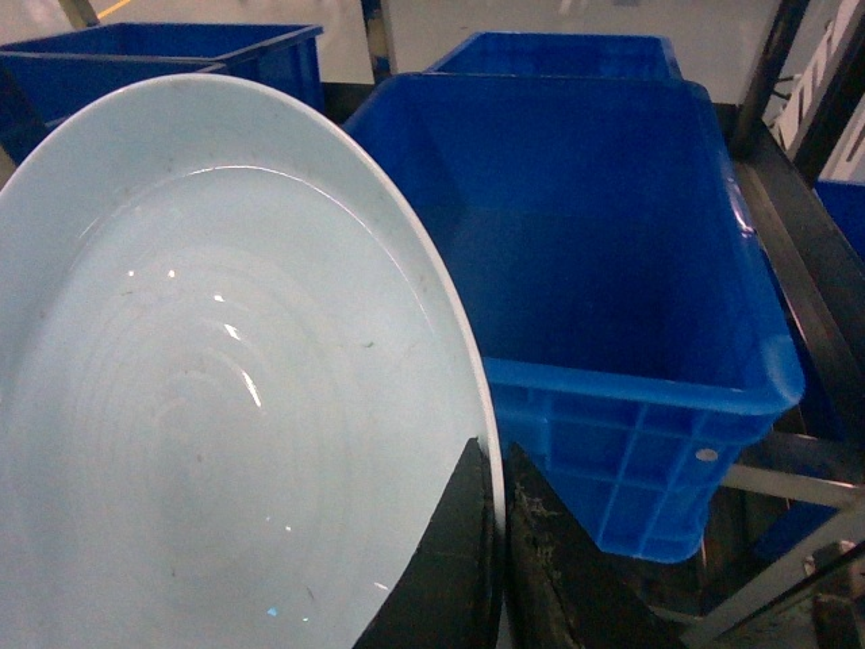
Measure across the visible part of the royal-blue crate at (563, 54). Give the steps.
True size ≈ 33.4 cm
Opposite edges: (452, 52), (675, 58)
Apparent size = √((675 − 452)² + (58 − 52)²) = 223 px
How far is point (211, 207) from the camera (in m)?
0.132
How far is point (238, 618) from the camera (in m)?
0.124
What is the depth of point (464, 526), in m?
0.075
